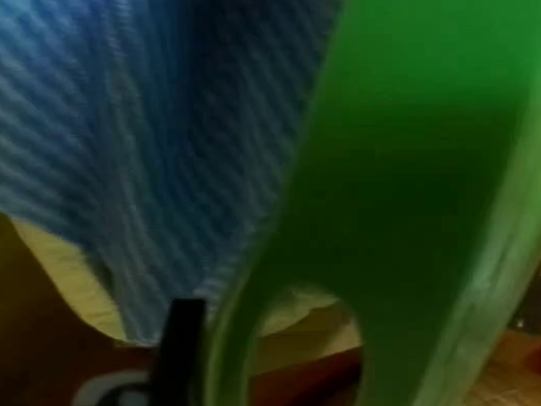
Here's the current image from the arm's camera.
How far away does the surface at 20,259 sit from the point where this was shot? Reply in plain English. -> The camera is separated from the surface at 20,259 by 515 millimetres.
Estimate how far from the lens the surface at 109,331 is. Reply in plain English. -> The estimated depth of the surface at 109,331 from the camera is 301 millimetres.
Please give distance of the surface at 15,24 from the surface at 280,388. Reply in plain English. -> distance from the surface at 15,24 to the surface at 280,388 is roughly 309 millimetres
